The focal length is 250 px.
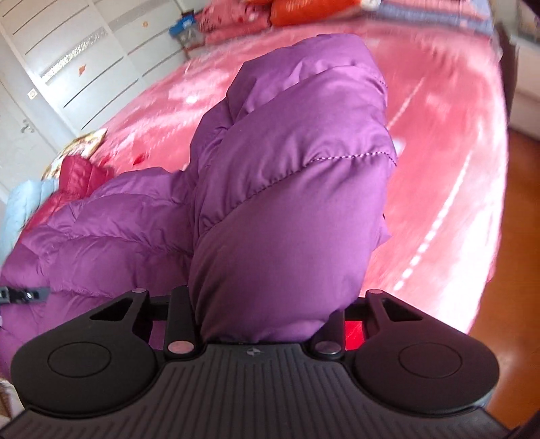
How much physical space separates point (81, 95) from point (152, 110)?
5.045 ft

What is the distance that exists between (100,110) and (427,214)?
246.5 centimetres

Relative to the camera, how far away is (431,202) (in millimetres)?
237

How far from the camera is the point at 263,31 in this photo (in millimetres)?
1107

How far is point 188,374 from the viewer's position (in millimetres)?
48

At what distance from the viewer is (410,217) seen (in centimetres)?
24.0

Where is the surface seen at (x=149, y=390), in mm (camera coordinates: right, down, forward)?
(-23, 39, 41)

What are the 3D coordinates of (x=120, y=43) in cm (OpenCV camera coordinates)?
(-125.0, -156.5, 169.0)

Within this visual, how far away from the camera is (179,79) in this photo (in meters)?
1.05

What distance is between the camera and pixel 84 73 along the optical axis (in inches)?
62.22

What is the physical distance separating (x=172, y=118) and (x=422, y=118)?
63.0 cm

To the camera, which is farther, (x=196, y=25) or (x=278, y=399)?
(x=196, y=25)

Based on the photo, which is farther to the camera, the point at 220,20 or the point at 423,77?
the point at 220,20

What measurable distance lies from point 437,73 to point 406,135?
277 millimetres

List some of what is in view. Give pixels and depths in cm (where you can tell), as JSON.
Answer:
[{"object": "bed", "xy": [448, 111], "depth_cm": 30.8}, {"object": "jacket", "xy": [297, 161]}]

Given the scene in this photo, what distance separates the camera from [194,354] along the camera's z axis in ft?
0.18

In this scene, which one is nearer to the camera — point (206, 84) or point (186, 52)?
point (206, 84)

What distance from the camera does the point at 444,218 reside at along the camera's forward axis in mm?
218
